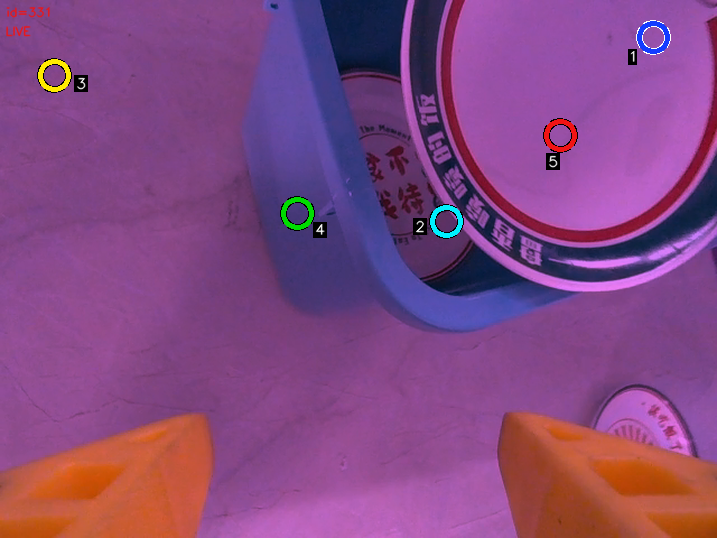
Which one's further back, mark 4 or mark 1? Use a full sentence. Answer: Of the pair mark 4 and mark 1, the one farther out is mark 4.
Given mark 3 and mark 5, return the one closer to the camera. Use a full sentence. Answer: The nearer to the camera, of mark 3 and mark 5, is mark 5.
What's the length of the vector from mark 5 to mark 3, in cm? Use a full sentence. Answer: The distance of mark 5 from mark 3 is about 32.1 centimeters.
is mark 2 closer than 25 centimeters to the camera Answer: No
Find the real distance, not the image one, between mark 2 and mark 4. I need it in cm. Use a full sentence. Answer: A string stretched from mark 2 to mark 4 would measure 15.3 centimeters.
